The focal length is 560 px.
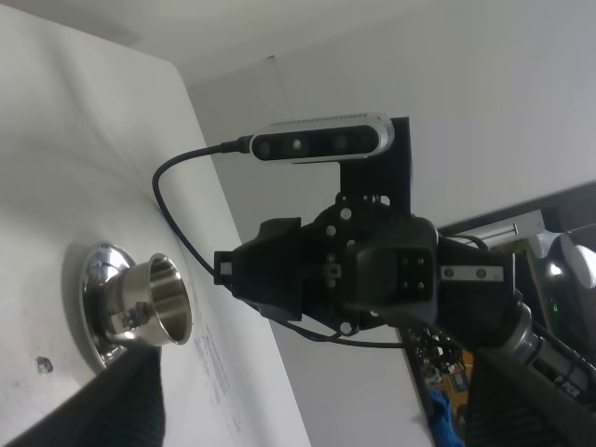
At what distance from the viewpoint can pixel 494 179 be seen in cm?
93.7

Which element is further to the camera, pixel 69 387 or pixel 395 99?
pixel 395 99

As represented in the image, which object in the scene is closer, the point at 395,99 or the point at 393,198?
the point at 393,198

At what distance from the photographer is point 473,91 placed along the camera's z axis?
36.20 inches

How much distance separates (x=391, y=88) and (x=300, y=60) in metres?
0.16

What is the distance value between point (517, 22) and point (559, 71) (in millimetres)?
102

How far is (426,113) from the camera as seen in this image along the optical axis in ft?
3.05

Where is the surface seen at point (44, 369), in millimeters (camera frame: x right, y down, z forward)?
(-138, 80, 312)

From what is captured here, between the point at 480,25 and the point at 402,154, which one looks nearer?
the point at 402,154

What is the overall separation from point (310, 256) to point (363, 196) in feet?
0.15

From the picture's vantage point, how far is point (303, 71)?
93.0cm

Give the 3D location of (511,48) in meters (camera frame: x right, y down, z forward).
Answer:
(0.340, -0.274, 0.906)

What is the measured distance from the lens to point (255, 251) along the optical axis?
30.1 centimetres

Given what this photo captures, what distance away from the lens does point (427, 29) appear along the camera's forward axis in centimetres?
90.9

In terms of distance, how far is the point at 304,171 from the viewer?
3.070ft

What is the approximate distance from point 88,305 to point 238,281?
130 millimetres

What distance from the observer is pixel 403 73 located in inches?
36.28

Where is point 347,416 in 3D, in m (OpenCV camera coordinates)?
(0.086, 0.333, 0.972)

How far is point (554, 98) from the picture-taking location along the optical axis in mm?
914

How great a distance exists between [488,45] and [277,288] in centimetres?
75.2

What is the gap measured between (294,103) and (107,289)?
2.008 feet
